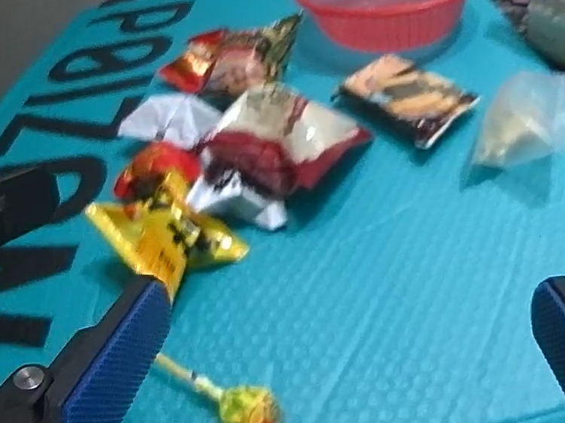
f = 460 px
gripper aperture needed for the small red snack packet at 284,140? (in mm) Number only.

72

What distance is the small red snack packet at 284,140 from the camera at? (in mm) Number only.

285

